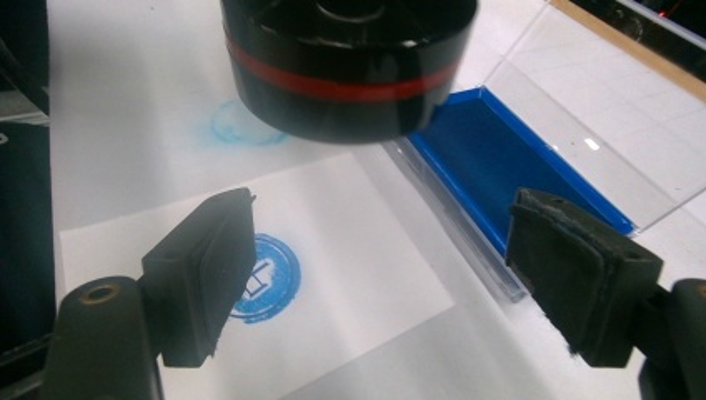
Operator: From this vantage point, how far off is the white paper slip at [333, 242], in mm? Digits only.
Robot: 181
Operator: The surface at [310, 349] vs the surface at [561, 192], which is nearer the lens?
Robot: surface at [310, 349]
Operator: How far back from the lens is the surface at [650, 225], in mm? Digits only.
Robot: 220
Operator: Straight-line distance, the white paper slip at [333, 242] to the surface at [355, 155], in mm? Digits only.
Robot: 63
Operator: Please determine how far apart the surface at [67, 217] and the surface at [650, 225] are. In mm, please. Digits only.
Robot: 320
